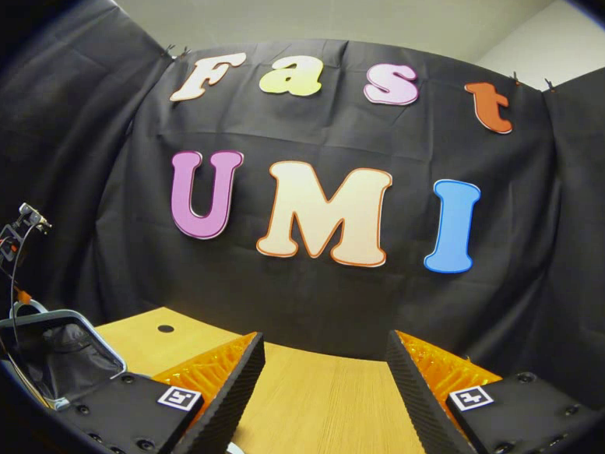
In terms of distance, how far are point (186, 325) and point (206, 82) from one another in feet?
3.634

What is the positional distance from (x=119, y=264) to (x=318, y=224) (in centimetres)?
85.0

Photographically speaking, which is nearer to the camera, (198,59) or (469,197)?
(469,197)

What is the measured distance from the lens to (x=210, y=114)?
2.703 ft

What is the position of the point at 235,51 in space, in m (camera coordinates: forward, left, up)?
(0.887, 0.355, 0.960)

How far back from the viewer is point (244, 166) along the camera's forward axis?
2.525ft

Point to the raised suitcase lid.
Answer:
(57, 348)

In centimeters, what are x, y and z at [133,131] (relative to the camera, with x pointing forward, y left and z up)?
(84.4, 76.8, 47.9)

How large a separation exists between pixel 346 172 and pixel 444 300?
0.555 m

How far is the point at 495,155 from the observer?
664 mm

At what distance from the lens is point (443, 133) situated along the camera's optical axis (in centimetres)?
70.9

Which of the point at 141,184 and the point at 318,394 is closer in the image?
the point at 318,394

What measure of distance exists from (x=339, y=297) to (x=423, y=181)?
485 mm

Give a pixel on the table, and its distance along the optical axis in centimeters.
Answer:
(314, 402), 44.8 centimeters

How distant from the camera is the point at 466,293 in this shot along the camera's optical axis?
651mm

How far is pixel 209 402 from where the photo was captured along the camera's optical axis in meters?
0.070

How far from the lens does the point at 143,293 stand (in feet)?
2.759

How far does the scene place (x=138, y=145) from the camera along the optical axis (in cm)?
84.7

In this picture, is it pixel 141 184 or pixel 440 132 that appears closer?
pixel 440 132
